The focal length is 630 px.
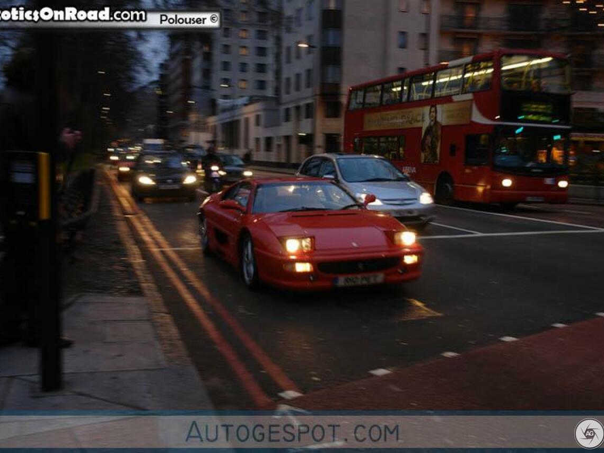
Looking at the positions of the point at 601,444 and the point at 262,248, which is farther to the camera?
the point at 262,248

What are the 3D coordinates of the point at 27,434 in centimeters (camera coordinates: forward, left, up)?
(357, 155, -118)

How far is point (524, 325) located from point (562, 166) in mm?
13595

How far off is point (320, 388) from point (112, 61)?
17348 mm

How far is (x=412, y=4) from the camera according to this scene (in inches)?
2054

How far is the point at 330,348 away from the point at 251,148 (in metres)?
70.4

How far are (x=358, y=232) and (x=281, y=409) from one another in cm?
329

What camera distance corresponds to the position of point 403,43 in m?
52.7

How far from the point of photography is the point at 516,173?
17673 millimetres

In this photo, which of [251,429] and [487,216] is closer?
[251,429]

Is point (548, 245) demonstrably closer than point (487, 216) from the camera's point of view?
Yes

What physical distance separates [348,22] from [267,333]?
49059mm

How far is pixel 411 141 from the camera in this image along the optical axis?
2150 centimetres

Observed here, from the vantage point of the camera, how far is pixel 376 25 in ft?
171

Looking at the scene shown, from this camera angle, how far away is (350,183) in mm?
12578

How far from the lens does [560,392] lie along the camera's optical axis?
429 centimetres

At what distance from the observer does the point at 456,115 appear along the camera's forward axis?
19120mm

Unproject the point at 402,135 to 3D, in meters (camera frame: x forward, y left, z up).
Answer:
(21.94, -3.53, 3.20)

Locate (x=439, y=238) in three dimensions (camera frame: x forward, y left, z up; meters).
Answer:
(11.81, -2.60, -0.24)

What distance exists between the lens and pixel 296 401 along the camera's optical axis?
165 inches

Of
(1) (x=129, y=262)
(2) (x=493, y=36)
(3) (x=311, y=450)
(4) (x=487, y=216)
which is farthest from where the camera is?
(2) (x=493, y=36)

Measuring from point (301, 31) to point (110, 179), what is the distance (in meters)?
25.6

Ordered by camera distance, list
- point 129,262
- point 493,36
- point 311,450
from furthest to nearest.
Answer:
1. point 493,36
2. point 129,262
3. point 311,450
